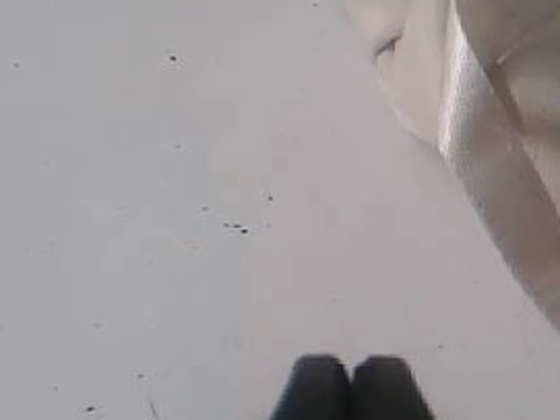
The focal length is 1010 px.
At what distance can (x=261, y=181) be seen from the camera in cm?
34.1

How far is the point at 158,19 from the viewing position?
1.377ft

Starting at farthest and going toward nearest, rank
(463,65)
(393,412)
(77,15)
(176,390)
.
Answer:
(77,15)
(176,390)
(463,65)
(393,412)

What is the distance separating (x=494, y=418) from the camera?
26.4 cm

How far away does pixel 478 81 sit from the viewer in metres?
0.244

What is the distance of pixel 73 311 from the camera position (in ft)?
1.026

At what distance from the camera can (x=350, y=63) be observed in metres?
0.380

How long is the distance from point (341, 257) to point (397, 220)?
0.023 metres

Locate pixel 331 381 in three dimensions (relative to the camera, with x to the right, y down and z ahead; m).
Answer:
(0.006, 0.018, 0.109)

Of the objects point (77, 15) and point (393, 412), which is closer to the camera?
point (393, 412)

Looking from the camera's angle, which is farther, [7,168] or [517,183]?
[7,168]

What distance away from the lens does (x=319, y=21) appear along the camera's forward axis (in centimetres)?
40.3

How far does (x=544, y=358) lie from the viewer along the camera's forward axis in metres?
0.275

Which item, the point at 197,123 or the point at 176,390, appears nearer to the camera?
the point at 176,390

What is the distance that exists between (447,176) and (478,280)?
0.045 meters

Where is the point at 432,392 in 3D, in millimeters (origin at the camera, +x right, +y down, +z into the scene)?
(41, 48, 272)

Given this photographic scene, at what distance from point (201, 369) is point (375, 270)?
5.9 centimetres

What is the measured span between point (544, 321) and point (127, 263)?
129mm

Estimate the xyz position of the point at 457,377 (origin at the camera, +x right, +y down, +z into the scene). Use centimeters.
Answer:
(4.8, 4.5, 27.5)

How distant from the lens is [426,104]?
0.302m

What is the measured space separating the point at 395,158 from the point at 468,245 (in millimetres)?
46

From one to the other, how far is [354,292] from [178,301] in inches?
2.09

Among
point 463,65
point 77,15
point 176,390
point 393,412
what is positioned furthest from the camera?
point 77,15
